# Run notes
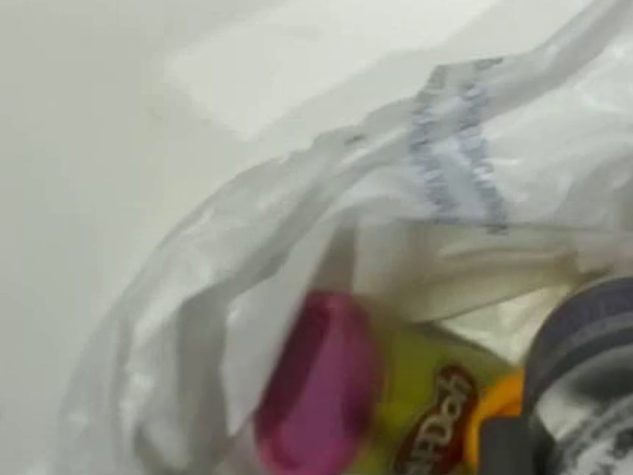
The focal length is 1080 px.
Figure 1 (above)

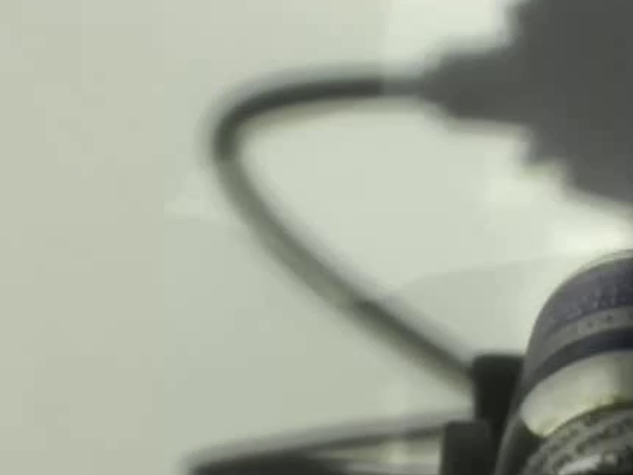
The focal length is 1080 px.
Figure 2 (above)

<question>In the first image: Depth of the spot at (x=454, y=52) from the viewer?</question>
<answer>about 11.4 inches</answer>
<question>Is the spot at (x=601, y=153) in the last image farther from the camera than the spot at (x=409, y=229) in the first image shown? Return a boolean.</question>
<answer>false</answer>
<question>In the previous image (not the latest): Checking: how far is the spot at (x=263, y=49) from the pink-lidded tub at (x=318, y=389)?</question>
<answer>about 3.7 inches</answer>
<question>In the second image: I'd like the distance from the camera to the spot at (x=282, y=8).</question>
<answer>about 8.8 inches</answer>
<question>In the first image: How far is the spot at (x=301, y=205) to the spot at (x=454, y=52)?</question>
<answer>about 2.3 inches</answer>
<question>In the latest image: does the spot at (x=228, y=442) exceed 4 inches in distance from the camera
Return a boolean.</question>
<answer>true</answer>
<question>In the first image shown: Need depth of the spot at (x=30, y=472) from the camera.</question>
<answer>about 14.3 inches</answer>
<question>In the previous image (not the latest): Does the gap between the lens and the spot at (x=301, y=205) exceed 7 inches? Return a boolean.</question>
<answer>true</answer>
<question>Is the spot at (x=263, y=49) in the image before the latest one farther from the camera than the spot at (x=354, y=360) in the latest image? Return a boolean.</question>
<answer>true</answer>
